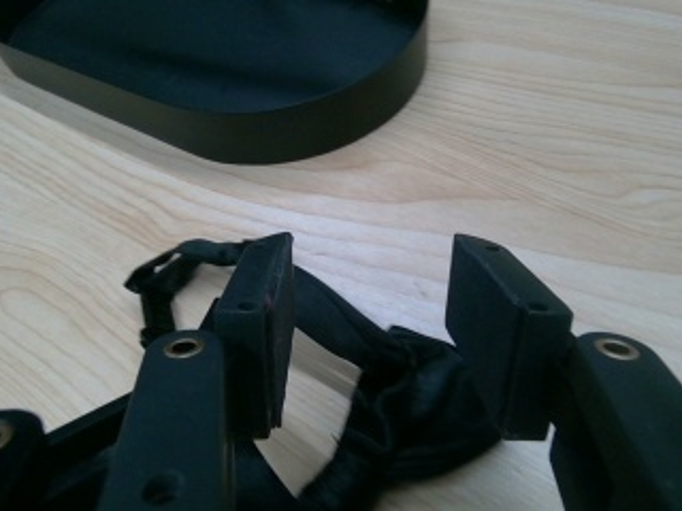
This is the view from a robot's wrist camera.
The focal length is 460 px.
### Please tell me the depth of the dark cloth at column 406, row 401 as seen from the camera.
The camera is 12.9 cm from the dark cloth at column 406, row 401.

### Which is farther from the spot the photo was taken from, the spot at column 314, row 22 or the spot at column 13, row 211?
The spot at column 314, row 22, it's more distant.

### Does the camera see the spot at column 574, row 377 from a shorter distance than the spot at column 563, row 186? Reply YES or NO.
YES

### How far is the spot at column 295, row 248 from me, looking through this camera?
18.0 cm.

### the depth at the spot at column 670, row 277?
15.5 cm from the camera.

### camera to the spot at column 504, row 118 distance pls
20.7 cm.

